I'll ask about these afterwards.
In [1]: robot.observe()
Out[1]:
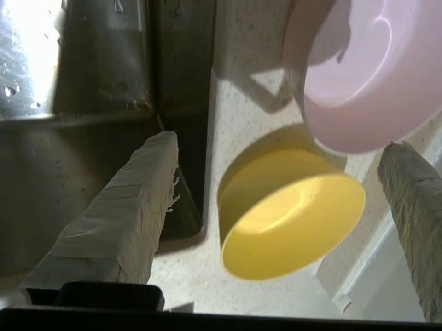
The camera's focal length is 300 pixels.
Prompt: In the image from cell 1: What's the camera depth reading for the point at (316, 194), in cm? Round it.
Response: 26

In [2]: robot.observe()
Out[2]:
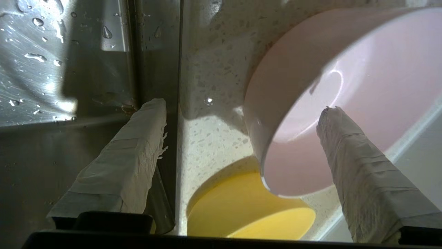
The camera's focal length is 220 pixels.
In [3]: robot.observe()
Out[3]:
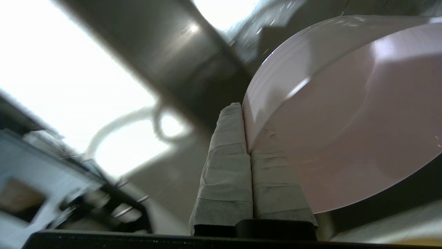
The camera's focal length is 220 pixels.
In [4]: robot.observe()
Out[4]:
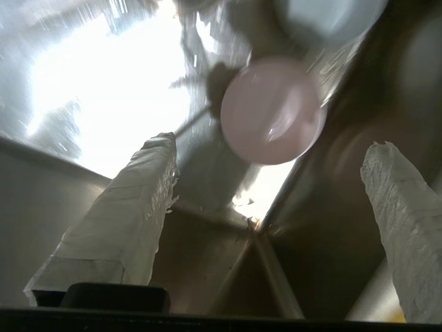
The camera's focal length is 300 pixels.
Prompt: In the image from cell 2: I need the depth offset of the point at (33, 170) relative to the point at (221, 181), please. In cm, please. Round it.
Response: 10

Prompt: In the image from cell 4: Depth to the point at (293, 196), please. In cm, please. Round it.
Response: 40

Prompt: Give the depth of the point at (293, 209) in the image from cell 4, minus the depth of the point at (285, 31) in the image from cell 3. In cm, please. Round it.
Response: 6

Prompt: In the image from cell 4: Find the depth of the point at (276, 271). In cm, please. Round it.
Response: 36

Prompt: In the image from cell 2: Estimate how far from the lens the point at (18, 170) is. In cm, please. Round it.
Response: 28

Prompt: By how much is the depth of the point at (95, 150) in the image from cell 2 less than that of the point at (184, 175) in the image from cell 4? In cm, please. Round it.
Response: 7

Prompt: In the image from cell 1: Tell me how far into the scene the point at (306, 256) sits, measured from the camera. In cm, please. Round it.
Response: 27

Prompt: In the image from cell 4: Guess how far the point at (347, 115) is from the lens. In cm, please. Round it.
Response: 35

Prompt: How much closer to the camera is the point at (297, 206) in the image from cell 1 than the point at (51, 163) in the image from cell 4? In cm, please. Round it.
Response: 9

